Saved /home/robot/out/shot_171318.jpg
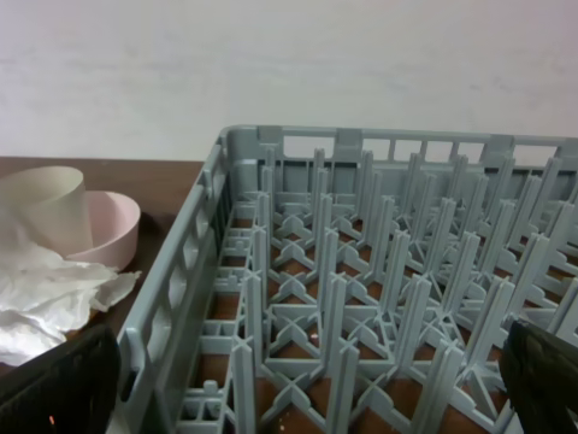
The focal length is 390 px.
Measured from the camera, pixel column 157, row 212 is 47.3 centimeters away.
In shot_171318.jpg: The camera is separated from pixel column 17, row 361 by 27.8 centimeters.
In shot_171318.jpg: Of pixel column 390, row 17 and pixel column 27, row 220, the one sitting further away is pixel column 390, row 17.
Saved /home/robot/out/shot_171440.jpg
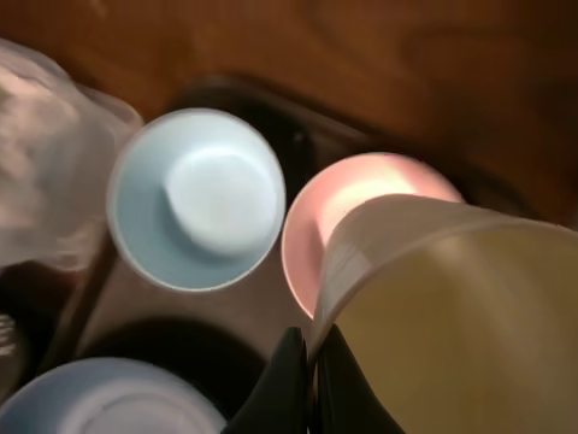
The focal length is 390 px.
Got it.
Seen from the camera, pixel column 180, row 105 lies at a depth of 31.9 centimeters.
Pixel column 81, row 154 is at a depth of 31.9 centimeters.
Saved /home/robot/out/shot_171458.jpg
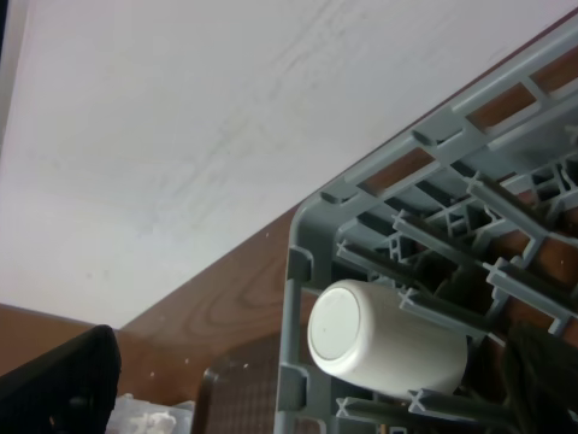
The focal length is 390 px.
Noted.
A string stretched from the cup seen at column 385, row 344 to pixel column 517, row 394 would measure 13.3 centimeters.
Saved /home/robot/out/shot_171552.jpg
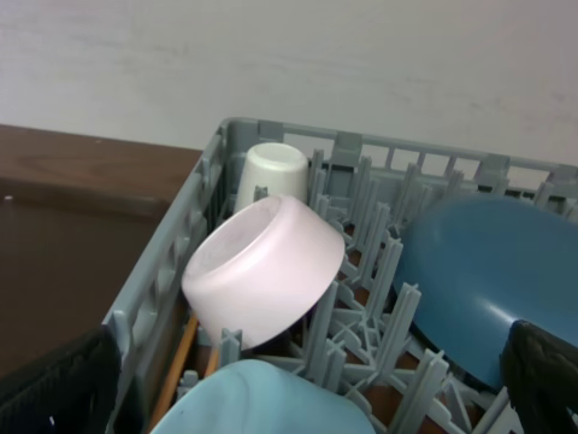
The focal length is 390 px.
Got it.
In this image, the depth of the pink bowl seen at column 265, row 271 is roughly 22.5 centimeters.
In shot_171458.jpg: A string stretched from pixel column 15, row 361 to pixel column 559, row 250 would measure 117.9 centimeters.
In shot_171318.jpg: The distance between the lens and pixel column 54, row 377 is 7.4 centimeters.
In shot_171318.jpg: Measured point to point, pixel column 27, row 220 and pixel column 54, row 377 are 28.9 centimeters apart.
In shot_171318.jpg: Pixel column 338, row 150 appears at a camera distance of 45.0 centimeters.
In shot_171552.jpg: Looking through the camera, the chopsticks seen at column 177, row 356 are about 26.3 centimeters away.
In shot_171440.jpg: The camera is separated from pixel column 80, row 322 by 31.4 centimeters.
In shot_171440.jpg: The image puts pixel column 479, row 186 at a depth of 28.6 centimeters.
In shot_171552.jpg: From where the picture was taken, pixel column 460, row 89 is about 55.9 centimeters away.
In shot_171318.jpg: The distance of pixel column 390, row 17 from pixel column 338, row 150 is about 20.2 centimeters.
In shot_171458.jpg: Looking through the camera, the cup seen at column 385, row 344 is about 21.7 centimeters away.
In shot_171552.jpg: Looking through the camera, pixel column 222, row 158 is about 42.0 centimeters away.
